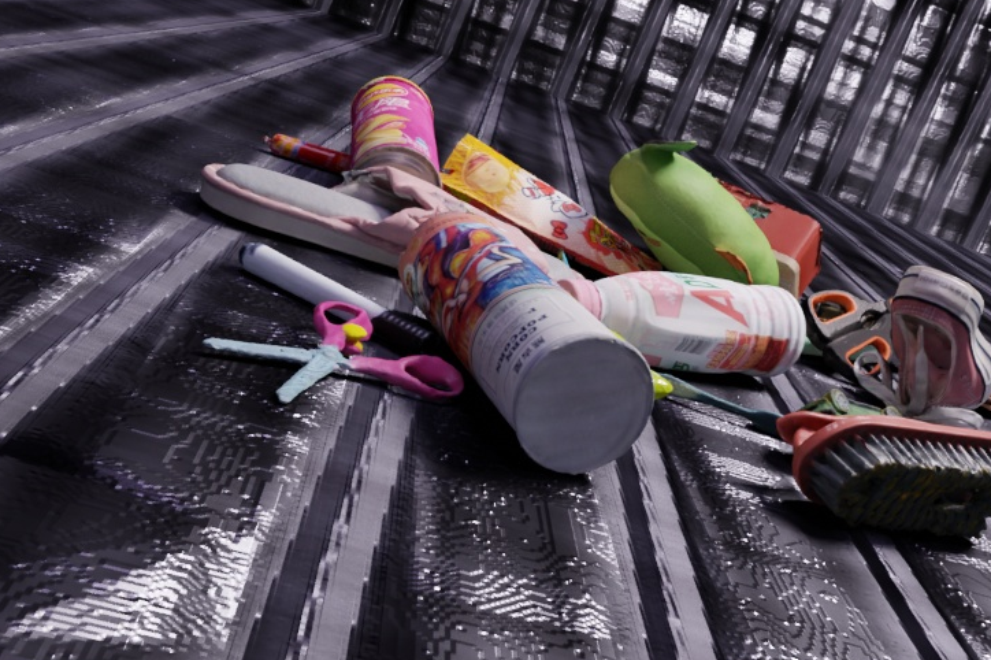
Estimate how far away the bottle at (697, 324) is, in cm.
86.5
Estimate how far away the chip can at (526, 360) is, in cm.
67.6
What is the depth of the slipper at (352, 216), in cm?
87.4
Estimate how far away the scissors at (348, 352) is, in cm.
61.6
